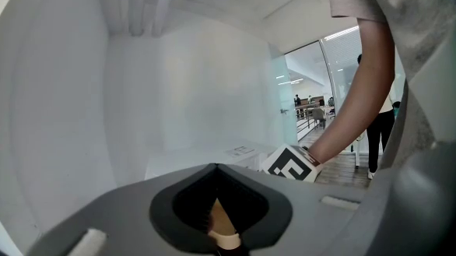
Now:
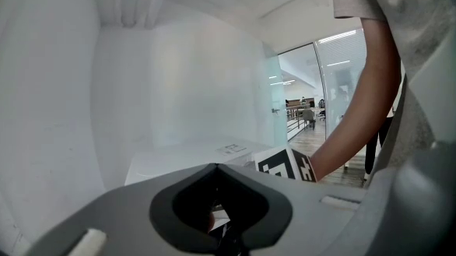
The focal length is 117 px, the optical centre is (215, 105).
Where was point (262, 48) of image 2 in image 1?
[268, 49]
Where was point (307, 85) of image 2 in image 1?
[316, 83]
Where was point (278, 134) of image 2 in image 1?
[288, 134]
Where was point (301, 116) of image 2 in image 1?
[311, 115]
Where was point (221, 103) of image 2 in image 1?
[229, 106]
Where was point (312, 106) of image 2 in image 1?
[322, 104]
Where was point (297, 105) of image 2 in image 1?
[306, 104]
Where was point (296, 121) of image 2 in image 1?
[306, 121]
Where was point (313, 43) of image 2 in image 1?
[319, 41]
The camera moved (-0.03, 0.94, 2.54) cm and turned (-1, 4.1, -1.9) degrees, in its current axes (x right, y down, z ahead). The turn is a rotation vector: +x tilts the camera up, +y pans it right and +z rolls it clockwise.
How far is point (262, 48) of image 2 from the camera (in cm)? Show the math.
Match in image 1: (268, 49)
Lens distortion: too large to triangulate
Estimated depth ≈ 202.5 cm
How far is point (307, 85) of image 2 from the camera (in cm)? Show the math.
Match in image 1: (316, 83)
Lens distortion: too large to triangulate
Estimated depth ≈ 356.2 cm
